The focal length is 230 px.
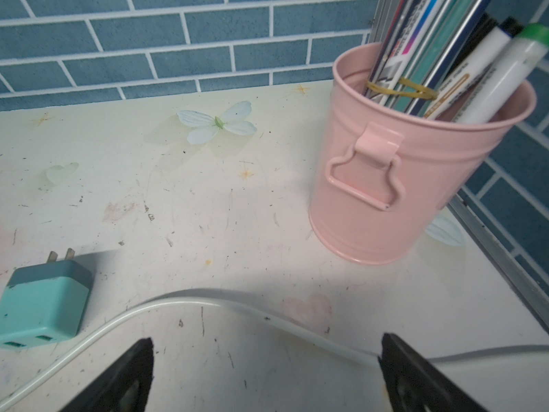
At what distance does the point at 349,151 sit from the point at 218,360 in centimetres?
14.4

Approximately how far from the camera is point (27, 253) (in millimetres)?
187

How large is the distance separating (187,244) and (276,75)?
0.996 feet

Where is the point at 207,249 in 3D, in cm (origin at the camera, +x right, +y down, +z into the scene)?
(-5.8, 3.5, 19.5)

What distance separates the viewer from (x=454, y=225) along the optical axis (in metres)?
0.22

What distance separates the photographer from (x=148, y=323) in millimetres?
156

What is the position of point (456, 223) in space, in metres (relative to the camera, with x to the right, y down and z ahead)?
(0.164, 0.015, 0.220)

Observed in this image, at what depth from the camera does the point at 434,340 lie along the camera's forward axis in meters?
0.16

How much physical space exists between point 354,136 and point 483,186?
0.787ft

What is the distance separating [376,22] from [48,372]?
0.50 metres

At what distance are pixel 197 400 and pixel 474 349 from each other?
178 millimetres

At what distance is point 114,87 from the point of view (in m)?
0.36

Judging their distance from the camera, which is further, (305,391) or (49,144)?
(49,144)

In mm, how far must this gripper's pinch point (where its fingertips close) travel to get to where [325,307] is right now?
86

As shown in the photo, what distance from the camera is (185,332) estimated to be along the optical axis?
153 mm

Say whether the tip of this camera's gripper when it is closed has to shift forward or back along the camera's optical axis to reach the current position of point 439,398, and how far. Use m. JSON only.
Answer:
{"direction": "back", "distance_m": 0.028}

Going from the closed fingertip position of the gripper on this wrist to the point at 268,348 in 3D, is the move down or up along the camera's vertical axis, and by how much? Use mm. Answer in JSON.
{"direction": "down", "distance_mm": 34}

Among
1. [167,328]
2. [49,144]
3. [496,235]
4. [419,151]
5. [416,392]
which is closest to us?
[416,392]

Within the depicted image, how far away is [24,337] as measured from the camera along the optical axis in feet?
0.43

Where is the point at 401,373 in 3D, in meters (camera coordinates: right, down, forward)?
(0.044, 0.054, 0.081)

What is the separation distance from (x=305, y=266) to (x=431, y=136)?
4.59 inches

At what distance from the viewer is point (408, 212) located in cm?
14.2

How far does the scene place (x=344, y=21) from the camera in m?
0.34

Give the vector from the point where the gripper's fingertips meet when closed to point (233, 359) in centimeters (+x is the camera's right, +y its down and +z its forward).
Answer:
(-2.2, 3.9, 5.2)

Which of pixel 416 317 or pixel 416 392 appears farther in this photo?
pixel 416 317

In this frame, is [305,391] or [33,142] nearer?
[305,391]

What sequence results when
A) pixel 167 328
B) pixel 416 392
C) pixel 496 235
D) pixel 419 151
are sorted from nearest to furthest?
1. pixel 416 392
2. pixel 419 151
3. pixel 167 328
4. pixel 496 235
